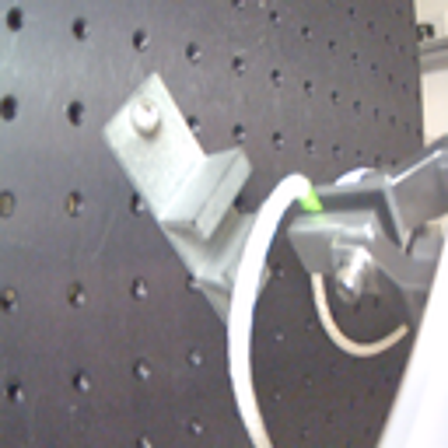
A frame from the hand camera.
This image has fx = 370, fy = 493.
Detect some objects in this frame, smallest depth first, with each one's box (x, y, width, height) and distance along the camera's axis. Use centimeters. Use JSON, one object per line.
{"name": "metal screw", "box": [130, 98, 31, 38], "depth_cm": 12.8}
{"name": "silver metal bracket", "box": [105, 74, 147, 248], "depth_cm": 13.2}

